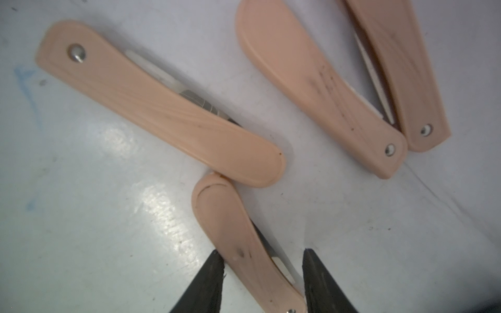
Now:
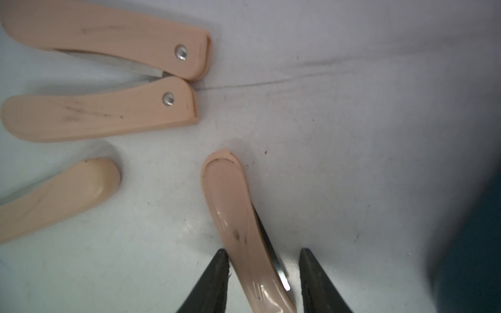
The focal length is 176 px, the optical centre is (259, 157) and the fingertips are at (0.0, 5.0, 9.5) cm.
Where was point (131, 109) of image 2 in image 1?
[363, 131]
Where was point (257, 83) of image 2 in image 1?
[425, 184]
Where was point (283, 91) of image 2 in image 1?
[430, 202]
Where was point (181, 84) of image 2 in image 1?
[406, 149]
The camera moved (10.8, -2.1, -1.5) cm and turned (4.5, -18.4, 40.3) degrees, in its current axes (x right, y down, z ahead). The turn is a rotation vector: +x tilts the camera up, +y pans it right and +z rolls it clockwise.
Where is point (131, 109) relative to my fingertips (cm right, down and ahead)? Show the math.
Same point in image 1: (363, 131)
Lens distortion: small
Corrected for the turn = (363, 131) rotated by (-4.5, 18.4, -40.3) degrees = (398, 43)
Disparity in x = 398 - 131 = 267 px
Pixels from centre = 398 - 259 = 139 px
Depth = (focal length * move right - pixels from centre * move ahead) / disparity = (176 * 10.8 - 139 * (-1.5)) / 267 = (1900.8 - (-208.5)) / 267 = 2109.3 / 267 = 7.9 cm
Right of the camera: about -5.8 cm
Down from the camera: about -2.0 cm
From the fingertips = (right, down, depth) - fingertips = (-5.8, -2.0, 7.9) - (0.0, 5.0, 9.5) = (-5.8, -7.0, -1.6) cm
Between the fingers? no
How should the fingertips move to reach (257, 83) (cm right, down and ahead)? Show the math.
Same point in image 1: (425, 184)
Lens distortion: small
Corrected for the turn = (425, 184) rotated by (-4.5, 18.4, -40.3) degrees = (544, 18)
Disparity in x = 544 - 257 = 287 px
Pixels from centre = 544 - 259 = 285 px
Depth = (focal length * move right - pixels from centre * move ahead) / disparity = (176 * 10.8 - 285 * (-1.5)) / 287 = (1900.8 - (-427.5)) / 287 = 2328.3 / 287 = 8.1 cm
Right of the camera: about -0.1 cm
Down from the camera: about -3.2 cm
From the fingertips = (right, down, depth) - fingertips = (-0.1, -3.2, 8.1) - (0.0, 5.0, 9.5) = (-0.1, -8.2, -1.4) cm
Between the fingers? no
